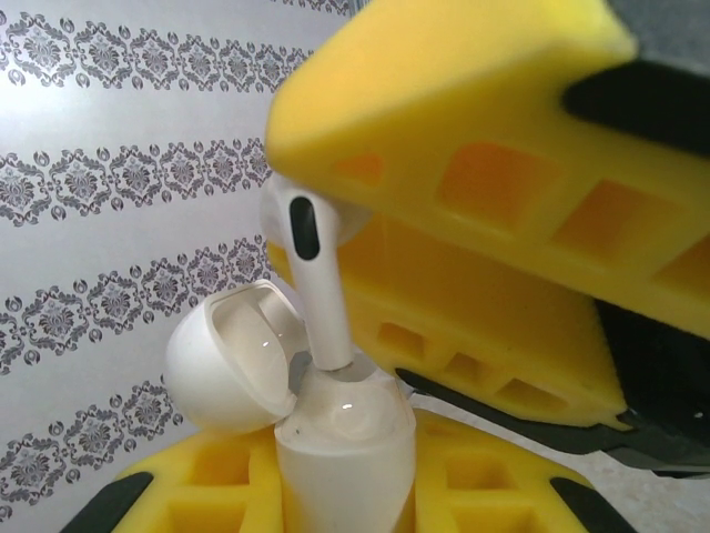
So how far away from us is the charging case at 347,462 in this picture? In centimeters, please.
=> 5.7 cm.
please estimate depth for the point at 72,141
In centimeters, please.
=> 45.9 cm.
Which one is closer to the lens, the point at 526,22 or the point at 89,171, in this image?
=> The point at 526,22.
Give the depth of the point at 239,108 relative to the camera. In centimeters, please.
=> 60.8 cm.
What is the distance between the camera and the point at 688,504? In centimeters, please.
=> 48.6 cm.
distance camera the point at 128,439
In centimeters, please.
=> 49.5 cm.
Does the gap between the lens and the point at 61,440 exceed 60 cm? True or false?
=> False.
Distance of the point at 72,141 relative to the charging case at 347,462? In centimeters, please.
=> 52.2 cm.
